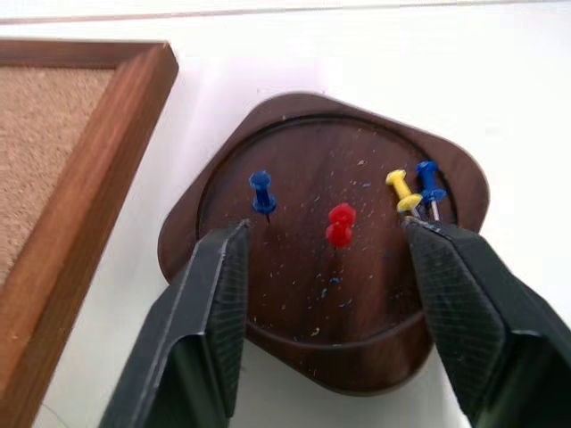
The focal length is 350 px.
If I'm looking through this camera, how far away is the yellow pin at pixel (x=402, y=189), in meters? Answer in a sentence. Seen from the camera, the yellow pin at pixel (x=402, y=189) lies at a depth of 0.119 m.
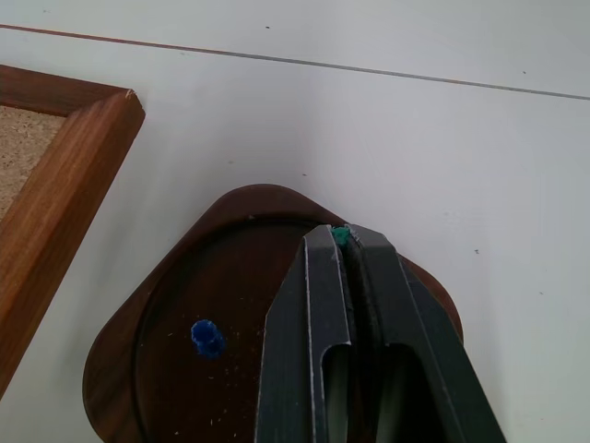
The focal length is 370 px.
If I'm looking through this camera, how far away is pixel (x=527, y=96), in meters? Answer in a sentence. Seen from the camera, pixel (x=527, y=96) lies at a depth of 0.163 m.
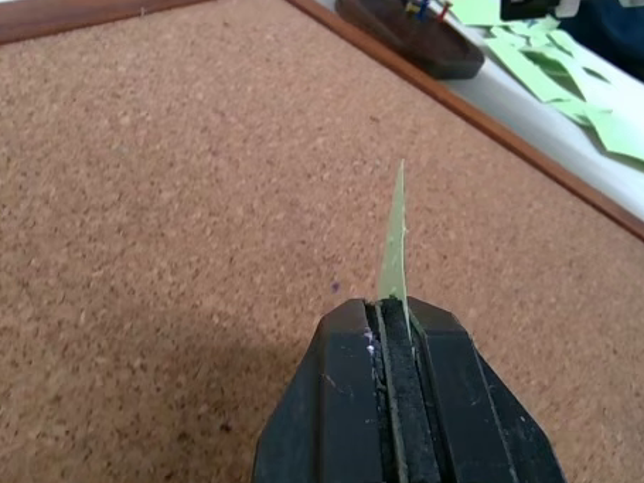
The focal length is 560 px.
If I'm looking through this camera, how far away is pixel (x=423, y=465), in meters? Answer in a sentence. Seen from the camera, pixel (x=423, y=465) lies at a depth of 0.058 m.
